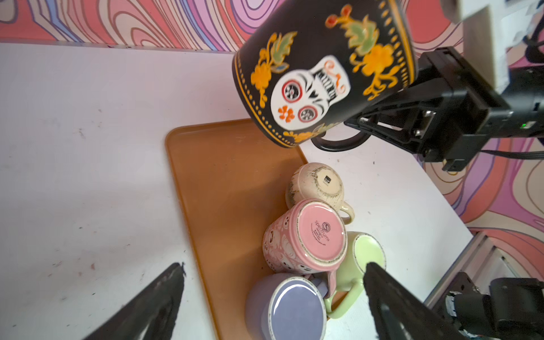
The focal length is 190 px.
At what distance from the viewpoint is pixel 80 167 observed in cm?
28.6

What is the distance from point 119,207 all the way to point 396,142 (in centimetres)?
37.2

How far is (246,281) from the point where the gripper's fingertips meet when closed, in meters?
0.228

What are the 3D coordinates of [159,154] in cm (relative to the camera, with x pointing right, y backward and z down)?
(-20.2, -33.6, -2.2)

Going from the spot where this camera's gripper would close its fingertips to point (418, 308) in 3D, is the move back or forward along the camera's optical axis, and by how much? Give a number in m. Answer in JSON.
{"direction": "back", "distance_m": 0.031}

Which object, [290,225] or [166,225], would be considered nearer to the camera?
[290,225]

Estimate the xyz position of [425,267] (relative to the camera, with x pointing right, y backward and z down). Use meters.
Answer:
(0.337, -0.422, 0.209)

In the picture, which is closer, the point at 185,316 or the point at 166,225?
the point at 185,316

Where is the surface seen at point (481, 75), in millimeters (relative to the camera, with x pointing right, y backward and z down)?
(162, -148, -67)

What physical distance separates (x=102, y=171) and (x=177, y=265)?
298mm

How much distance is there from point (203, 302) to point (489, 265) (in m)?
0.710

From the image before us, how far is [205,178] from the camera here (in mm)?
342

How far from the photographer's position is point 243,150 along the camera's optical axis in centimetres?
39.7

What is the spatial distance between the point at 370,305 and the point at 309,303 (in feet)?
0.538

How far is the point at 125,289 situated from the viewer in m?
0.242

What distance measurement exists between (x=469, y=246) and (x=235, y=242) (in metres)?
0.627

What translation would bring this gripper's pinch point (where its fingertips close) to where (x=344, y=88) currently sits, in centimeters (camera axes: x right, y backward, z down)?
(4.8, -3.2, -10.0)

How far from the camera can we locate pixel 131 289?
0.243 meters

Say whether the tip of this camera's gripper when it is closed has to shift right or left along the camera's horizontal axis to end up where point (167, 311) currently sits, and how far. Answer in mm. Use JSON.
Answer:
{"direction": "left", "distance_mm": 46}

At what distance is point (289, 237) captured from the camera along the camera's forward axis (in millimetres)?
230

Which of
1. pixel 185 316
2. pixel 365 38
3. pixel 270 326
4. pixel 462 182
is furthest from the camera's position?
pixel 462 182

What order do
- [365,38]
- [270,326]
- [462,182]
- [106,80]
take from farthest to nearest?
[462,182], [106,80], [270,326], [365,38]

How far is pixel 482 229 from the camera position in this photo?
562 millimetres

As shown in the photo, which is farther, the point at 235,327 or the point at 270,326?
the point at 235,327

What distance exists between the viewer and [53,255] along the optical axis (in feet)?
0.766

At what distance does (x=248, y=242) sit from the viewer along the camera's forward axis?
317 millimetres
